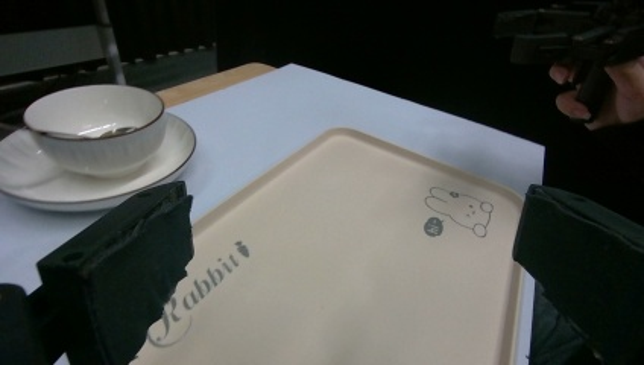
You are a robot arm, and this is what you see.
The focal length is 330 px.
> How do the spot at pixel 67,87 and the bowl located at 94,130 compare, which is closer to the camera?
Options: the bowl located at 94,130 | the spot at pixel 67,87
the bowl located at 94,130
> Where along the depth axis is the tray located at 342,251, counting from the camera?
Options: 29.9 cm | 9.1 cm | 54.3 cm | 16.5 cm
29.9 cm
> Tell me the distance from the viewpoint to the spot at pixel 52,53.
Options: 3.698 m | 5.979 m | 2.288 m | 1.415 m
1.415 m
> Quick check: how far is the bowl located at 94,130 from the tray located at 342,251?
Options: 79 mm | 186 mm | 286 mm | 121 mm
286 mm
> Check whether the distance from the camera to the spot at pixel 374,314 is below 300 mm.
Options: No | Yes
Yes
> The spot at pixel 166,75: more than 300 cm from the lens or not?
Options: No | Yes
No
